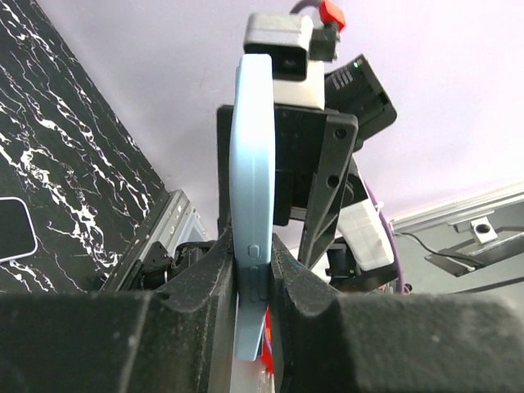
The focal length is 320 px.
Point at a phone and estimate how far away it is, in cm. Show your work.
Position in the image: (19, 243)
Opposite edges: (18, 199), (18, 258)
Apparent span = 258 − 199 = 59 px
Physical span ≈ 7.7 cm
Depth = focal length × physical span ÷ apparent span = 320 × 7.7 ÷ 59 = 41.8 cm
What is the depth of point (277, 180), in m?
0.252
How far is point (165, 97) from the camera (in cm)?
66.6
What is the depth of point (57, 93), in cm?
53.8
